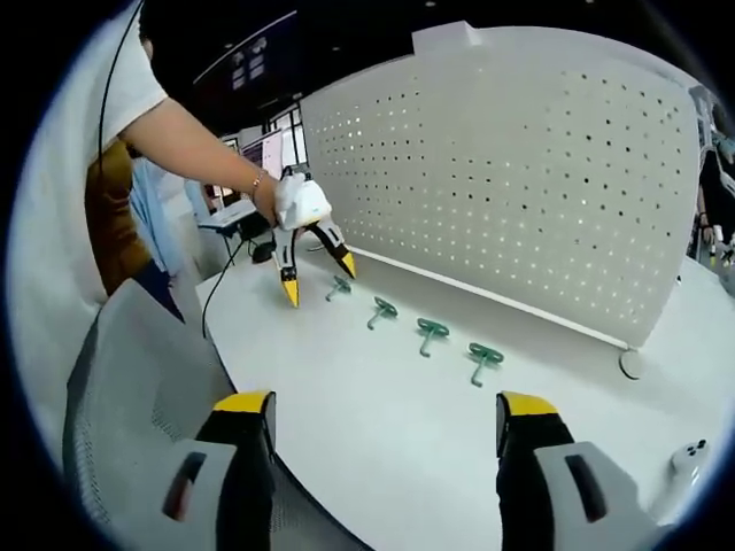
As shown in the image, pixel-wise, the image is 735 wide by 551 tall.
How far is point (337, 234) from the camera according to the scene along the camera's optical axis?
41.1 centimetres

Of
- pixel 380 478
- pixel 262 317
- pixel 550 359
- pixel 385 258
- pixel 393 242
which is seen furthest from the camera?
pixel 385 258

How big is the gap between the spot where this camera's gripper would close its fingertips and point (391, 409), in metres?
0.120

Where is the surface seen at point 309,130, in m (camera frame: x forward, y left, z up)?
(0.459, 0.164, 0.346)

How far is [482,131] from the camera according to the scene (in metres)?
0.245

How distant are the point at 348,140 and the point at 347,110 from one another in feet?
0.201

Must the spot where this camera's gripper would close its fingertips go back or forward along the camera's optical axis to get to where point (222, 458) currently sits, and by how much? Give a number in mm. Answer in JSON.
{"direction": "back", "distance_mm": 79}

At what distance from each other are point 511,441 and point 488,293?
0.317m

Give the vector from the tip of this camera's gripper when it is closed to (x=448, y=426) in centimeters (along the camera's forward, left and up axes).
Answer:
(6.9, -5.3, -8.4)

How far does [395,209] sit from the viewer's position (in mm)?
411

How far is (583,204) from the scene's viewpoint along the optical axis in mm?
199

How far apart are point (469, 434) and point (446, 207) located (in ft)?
0.984

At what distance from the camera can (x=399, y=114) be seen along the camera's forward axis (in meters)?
0.309

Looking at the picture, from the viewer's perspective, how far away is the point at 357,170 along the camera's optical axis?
42.6 centimetres

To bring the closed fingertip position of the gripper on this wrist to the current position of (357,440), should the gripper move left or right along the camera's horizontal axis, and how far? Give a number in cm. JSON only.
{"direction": "left", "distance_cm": 3.4}

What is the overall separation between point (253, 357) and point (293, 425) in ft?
0.425

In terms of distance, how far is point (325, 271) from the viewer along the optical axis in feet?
1.589

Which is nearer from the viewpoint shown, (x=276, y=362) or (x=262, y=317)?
(x=276, y=362)

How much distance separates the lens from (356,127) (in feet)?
1.229

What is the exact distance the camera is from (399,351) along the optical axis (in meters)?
0.289

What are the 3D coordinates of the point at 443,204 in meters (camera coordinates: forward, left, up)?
(0.342, -0.094, 0.115)

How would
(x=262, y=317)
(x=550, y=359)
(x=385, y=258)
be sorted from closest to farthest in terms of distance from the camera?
(x=550, y=359)
(x=262, y=317)
(x=385, y=258)

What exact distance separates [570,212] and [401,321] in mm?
270

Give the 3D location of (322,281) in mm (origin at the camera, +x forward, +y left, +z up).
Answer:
(452, 112, 0)

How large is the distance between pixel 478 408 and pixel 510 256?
0.206 m

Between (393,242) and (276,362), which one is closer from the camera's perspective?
(276,362)

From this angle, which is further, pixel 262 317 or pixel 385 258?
pixel 385 258
